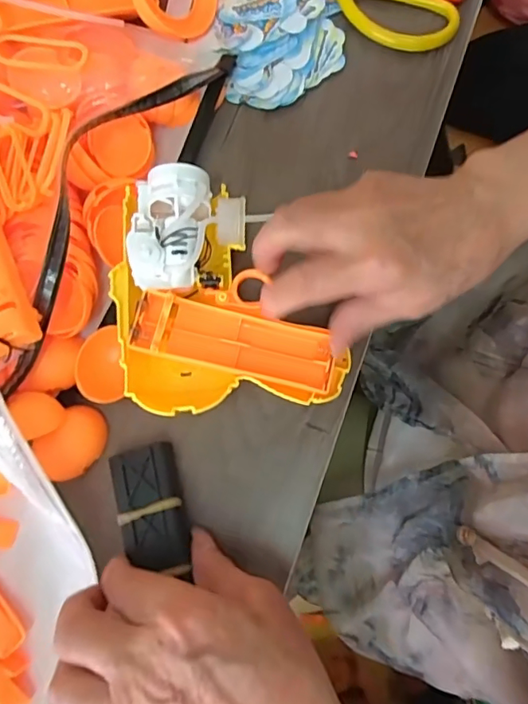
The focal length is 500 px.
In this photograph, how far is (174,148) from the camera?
13.04 inches

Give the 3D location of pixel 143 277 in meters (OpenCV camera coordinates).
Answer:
(-0.065, -0.043, 0.283)

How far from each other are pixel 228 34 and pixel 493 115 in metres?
0.37

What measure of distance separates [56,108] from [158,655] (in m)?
0.28

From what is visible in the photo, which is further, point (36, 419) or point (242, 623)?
point (36, 419)

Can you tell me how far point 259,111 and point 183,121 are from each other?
0.165ft

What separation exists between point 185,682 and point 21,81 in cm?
31.8

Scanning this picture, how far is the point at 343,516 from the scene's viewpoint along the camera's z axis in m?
0.36

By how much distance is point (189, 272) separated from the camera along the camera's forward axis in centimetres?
27.8

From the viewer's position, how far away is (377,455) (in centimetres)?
38.7

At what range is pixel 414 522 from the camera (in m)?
0.33

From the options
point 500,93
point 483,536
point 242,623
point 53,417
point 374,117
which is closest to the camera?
point 242,623

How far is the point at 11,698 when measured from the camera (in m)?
0.28

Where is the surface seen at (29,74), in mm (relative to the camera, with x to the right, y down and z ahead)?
(-134, -162, 294)

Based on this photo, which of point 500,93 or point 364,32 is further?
point 500,93

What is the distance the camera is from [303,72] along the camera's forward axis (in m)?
0.32

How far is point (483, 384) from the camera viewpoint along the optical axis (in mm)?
301

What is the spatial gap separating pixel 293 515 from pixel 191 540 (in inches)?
2.23

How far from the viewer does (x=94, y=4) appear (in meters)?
0.31

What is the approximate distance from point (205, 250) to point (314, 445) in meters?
0.13

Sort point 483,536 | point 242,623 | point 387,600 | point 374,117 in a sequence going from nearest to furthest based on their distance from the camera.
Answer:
point 242,623 → point 483,536 → point 374,117 → point 387,600

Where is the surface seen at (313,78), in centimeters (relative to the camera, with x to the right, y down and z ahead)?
(3.4, -18.5, 32.1)

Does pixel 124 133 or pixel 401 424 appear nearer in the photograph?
pixel 124 133
